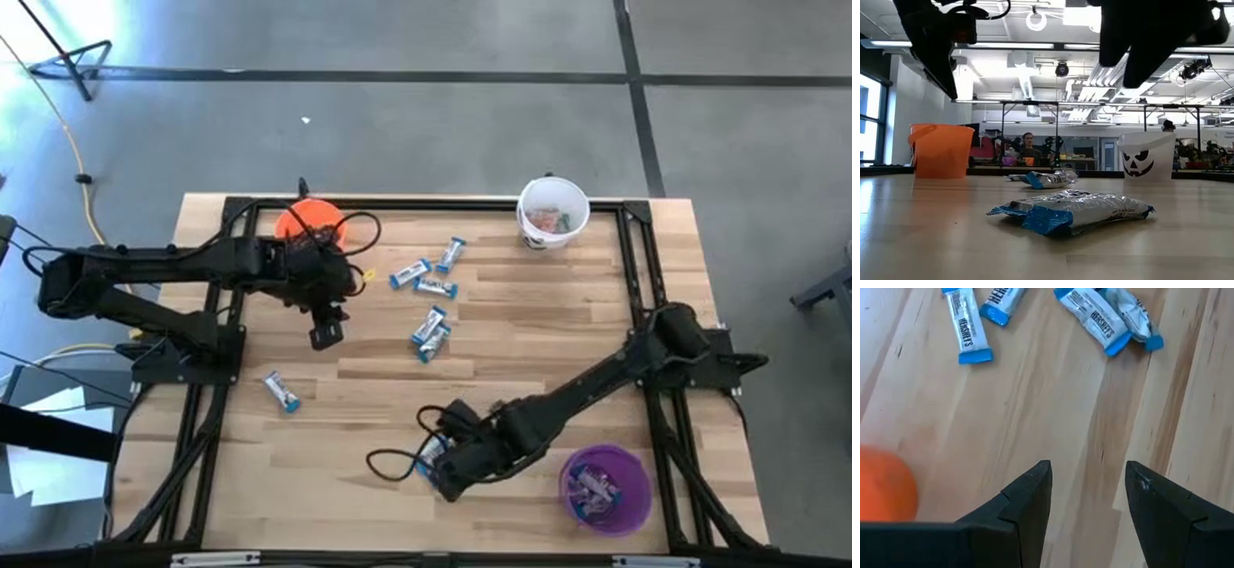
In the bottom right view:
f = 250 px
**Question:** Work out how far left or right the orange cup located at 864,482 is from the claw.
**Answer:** 149 millimetres to the left

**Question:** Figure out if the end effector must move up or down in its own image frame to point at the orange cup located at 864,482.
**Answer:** Down

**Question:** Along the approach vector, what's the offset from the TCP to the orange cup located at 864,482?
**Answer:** 51 millimetres

